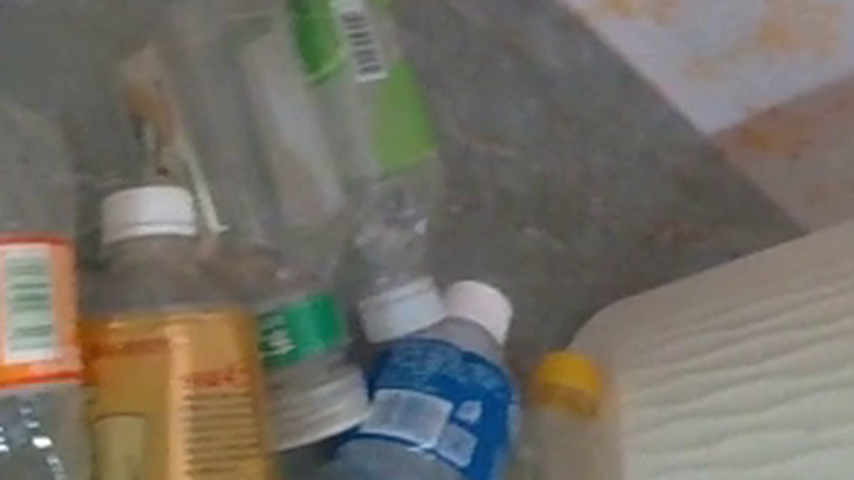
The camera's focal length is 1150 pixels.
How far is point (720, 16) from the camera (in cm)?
65.9
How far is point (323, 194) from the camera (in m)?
0.421
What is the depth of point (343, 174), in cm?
43.3
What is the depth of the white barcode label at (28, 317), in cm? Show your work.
Physical span ≈ 3.2 cm
Edge pixels: (23, 245), (32, 362)
Span in the image = √((32 − 23)² + (362 − 245)²) = 117 px
Distance from the camera = focal length × physical span ÷ span in the image = 1150 × 3.2 ÷ 117 = 31.5 cm
